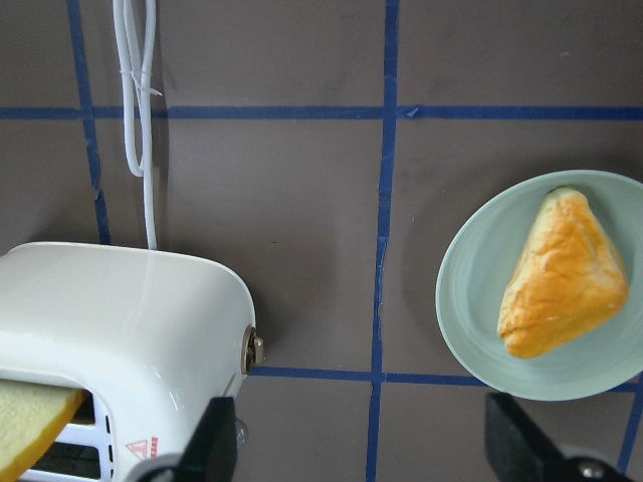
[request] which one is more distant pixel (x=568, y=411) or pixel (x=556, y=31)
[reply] Pixel (x=568, y=411).
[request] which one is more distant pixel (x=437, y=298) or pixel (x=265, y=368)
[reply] Pixel (x=265, y=368).
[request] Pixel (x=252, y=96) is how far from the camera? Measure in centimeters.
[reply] Roughly 36.2 cm.
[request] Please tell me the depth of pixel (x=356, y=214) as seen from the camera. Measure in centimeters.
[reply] Roughly 38.5 cm.
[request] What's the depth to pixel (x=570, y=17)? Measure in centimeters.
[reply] Roughly 32.8 cm.
